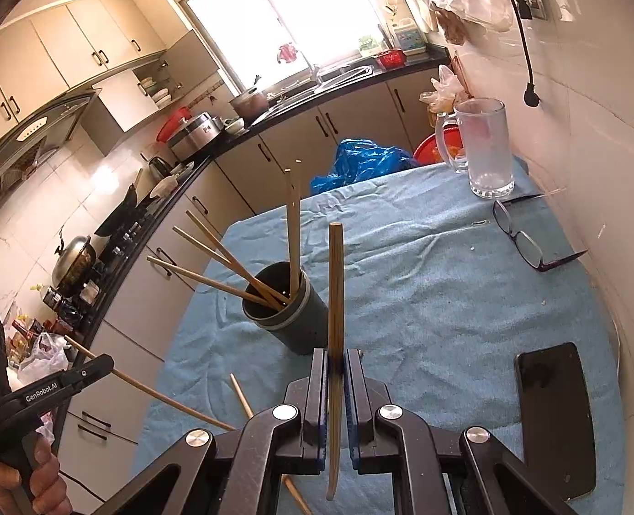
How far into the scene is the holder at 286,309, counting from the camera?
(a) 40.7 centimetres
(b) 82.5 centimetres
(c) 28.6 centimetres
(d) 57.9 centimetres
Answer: (c)
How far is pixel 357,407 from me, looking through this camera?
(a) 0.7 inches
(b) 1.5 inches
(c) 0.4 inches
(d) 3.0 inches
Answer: (d)
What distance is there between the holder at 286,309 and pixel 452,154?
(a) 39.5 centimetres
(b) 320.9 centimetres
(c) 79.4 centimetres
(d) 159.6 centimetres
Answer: (c)
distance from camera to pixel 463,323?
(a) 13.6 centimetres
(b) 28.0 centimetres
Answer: (b)
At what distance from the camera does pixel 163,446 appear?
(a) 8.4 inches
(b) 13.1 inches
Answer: (b)
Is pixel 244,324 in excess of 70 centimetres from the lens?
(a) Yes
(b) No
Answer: (b)
